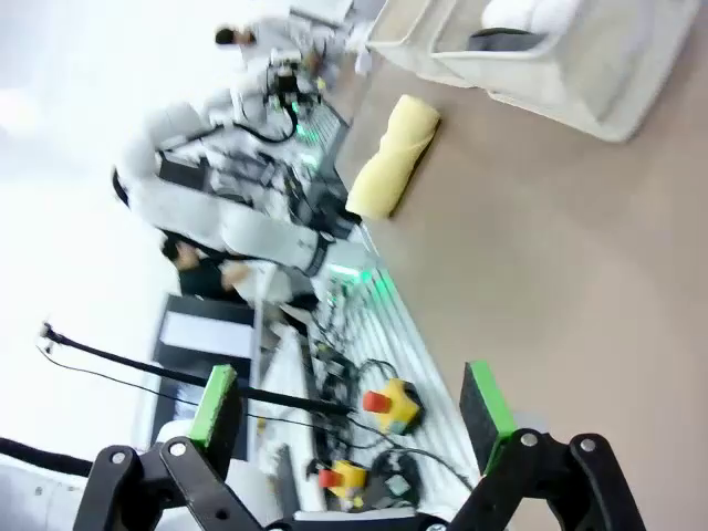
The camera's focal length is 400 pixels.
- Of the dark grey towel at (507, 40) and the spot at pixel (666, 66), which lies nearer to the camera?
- The spot at pixel (666, 66).
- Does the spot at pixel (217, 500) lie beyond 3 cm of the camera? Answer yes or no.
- Yes.
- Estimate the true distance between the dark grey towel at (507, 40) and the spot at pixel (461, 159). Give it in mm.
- 202 mm.
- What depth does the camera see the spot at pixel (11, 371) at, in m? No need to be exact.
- 2.28 m.
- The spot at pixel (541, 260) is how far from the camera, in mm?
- 370 mm.
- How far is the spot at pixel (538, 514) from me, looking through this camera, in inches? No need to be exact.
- 11 in.
